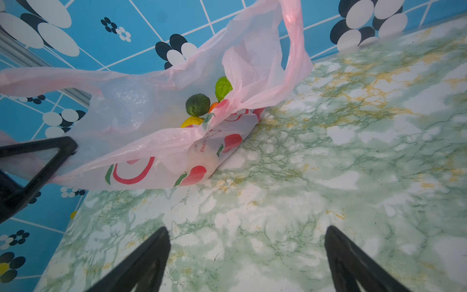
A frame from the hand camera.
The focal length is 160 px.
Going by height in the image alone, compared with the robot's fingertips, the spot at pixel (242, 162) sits higher.
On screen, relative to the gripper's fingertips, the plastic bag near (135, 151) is higher.
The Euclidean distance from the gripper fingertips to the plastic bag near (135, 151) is 0.182 metres.
